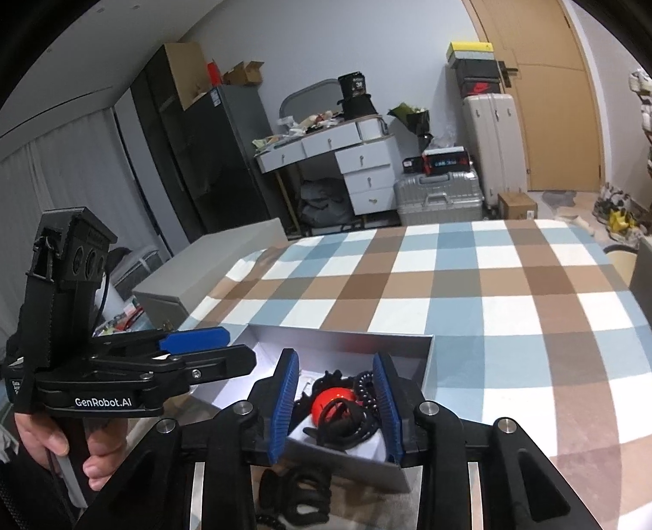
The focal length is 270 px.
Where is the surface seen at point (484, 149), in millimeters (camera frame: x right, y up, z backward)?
(860, 662, -1175)

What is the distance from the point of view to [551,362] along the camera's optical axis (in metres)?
0.16

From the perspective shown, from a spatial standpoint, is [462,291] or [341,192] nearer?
[462,291]

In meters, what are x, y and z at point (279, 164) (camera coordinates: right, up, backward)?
(-0.340, 0.730, -1.803)

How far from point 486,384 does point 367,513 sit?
13.9 cm

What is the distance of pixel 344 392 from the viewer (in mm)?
199

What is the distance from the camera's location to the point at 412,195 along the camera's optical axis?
4.360 ft

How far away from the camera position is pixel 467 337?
8.89 inches

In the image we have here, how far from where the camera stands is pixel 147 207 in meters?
2.65

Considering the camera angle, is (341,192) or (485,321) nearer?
(485,321)

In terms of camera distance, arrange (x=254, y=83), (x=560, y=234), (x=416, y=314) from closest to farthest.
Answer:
(x=416, y=314), (x=560, y=234), (x=254, y=83)

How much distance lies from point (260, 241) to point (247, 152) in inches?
60.23

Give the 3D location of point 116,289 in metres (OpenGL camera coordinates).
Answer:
(-1.304, -0.114, -1.269)

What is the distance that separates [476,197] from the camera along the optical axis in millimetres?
1175

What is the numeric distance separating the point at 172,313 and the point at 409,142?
183.4cm

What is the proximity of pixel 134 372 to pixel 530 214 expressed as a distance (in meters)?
1.48

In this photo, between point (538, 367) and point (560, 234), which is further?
point (560, 234)

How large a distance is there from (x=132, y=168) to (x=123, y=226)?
0.75 m

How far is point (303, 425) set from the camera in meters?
0.20

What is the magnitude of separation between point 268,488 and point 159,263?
5.980ft

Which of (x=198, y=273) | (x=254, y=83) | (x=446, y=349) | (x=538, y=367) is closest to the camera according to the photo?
(x=538, y=367)

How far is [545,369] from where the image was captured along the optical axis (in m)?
0.15

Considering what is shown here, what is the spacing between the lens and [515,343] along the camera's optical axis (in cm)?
19.4
